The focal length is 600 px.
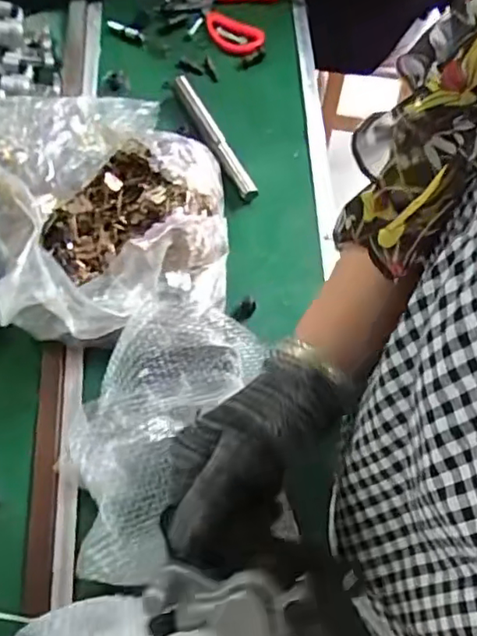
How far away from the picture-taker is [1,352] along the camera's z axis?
0.600 metres

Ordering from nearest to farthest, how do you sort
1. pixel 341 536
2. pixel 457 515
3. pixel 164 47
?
pixel 457 515 < pixel 341 536 < pixel 164 47

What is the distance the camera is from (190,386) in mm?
505

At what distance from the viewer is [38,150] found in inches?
22.53

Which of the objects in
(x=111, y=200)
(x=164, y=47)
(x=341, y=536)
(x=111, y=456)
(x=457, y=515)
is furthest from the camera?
(x=164, y=47)

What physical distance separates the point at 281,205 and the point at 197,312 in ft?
0.583

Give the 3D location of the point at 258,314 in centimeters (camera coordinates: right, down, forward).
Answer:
(2.1, -0.4, 61.3)

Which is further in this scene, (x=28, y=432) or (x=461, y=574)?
(x=28, y=432)

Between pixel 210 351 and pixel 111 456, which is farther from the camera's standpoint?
pixel 210 351

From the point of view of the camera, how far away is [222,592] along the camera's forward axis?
292mm

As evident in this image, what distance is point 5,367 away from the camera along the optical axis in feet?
1.951

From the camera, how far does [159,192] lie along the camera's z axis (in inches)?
23.19

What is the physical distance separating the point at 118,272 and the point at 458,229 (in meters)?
0.354

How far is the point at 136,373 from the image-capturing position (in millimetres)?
506

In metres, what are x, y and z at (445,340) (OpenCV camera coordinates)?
(0.080, 0.009, 0.226)

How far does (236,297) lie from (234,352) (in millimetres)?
104

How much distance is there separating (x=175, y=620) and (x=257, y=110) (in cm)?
57.7

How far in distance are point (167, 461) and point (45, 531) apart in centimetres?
18.4

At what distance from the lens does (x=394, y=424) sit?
28.1 cm

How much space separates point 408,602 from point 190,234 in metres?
0.369

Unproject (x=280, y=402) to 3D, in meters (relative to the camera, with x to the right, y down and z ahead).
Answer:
(0.023, 0.046, 0.321)

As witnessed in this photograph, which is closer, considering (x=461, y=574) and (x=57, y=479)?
(x=461, y=574)

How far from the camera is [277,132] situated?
0.696 meters
